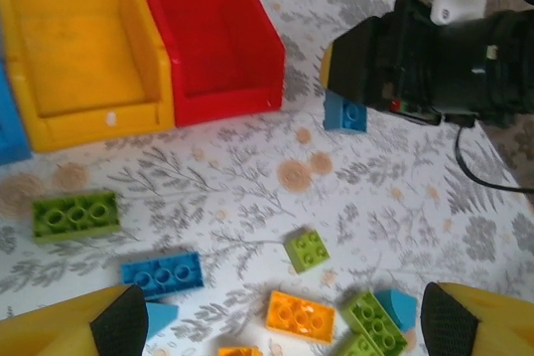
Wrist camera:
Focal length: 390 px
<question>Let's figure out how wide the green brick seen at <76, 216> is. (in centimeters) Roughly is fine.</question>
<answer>roughly 4 centimeters</answer>
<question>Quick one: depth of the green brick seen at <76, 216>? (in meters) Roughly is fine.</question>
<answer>roughly 0.32 meters</answer>
